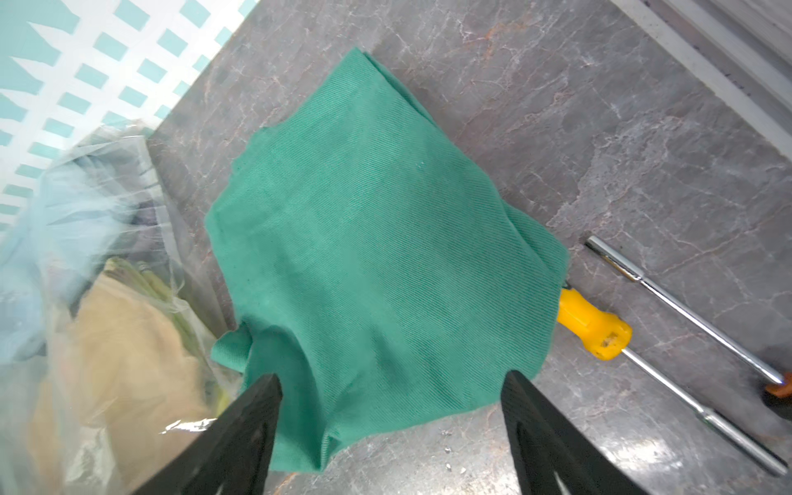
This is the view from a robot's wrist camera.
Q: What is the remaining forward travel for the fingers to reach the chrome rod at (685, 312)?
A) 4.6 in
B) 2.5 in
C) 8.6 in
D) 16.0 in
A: B
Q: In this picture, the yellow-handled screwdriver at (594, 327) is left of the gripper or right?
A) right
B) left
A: A
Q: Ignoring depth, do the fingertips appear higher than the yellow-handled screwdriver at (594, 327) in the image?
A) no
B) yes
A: A
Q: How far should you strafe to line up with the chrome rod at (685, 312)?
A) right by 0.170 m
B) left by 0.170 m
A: A
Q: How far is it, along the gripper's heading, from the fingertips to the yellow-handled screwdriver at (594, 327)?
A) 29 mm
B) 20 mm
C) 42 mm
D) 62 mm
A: D
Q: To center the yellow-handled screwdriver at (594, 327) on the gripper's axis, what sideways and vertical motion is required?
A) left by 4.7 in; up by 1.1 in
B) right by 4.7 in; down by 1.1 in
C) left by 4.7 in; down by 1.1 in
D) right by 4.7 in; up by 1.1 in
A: B
